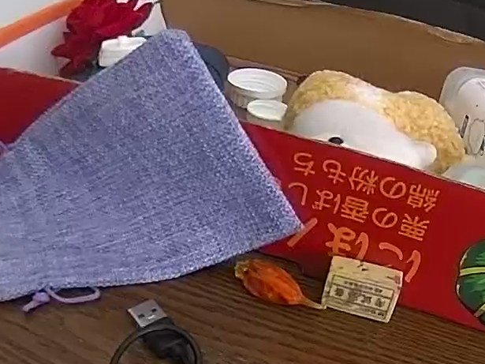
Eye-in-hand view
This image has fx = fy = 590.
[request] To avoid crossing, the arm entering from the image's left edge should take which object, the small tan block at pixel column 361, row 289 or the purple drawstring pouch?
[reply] The purple drawstring pouch
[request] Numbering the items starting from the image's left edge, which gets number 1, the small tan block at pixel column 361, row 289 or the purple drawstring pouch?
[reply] The purple drawstring pouch
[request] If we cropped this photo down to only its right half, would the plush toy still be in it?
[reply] Yes
